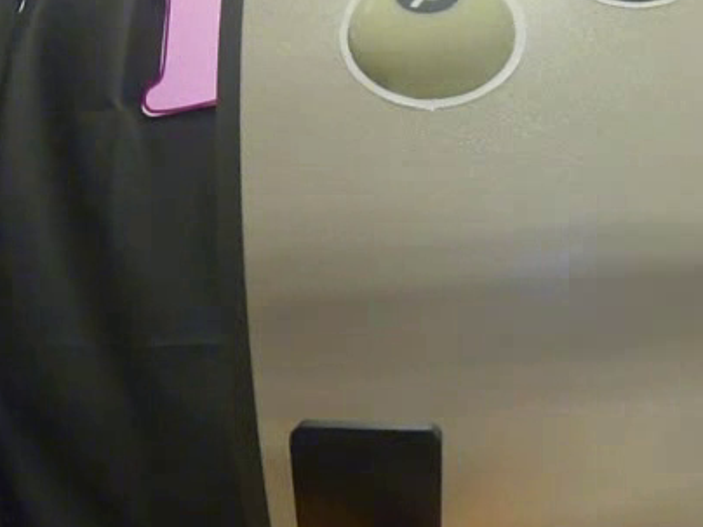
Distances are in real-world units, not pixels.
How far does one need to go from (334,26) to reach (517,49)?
0.046 m

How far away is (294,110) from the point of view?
0.133 metres

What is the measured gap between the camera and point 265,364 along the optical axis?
0.134 m

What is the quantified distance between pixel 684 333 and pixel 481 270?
5.1 cm

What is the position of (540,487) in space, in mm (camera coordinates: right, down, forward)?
(46, 61, 118)

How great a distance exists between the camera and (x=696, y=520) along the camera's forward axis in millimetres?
107

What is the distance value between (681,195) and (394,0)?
0.290 ft

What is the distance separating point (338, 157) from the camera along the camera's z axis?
13.0 cm

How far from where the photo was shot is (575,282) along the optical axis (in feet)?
0.385

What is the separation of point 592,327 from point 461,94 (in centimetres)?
6.8

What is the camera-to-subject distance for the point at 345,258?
0.129 metres

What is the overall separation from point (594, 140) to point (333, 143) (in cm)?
6.1

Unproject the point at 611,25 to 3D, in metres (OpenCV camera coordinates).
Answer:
(0.062, -0.069, 0.116)

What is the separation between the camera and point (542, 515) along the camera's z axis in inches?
4.62

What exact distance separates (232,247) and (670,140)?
0.361 ft

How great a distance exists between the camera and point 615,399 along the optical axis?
114 millimetres

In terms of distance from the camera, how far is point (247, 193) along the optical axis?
0.443 ft

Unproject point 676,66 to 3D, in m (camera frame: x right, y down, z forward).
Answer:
(0.077, -0.058, 0.111)
